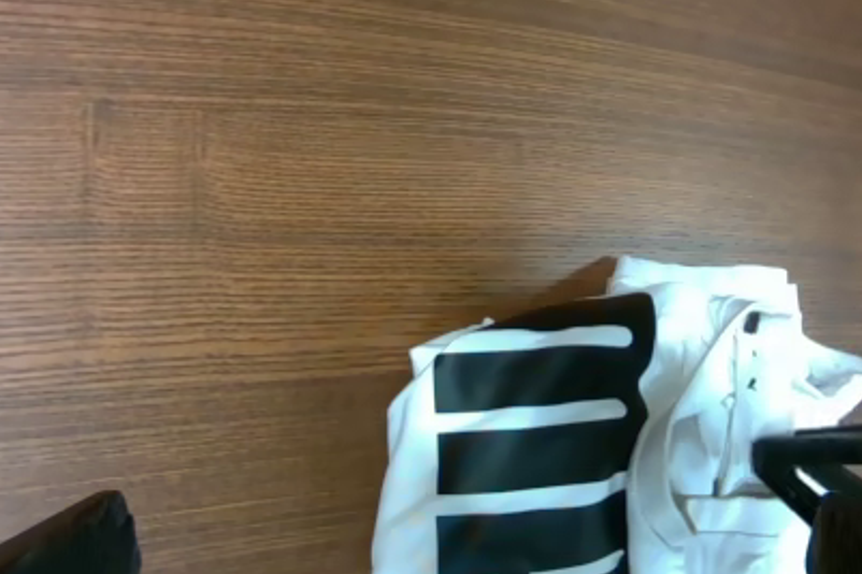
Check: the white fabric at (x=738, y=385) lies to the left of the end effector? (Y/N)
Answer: N
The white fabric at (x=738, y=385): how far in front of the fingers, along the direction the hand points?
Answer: 14.5 cm
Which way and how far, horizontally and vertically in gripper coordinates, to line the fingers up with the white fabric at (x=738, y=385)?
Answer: 9.7 cm to the right, then 7.6 cm down
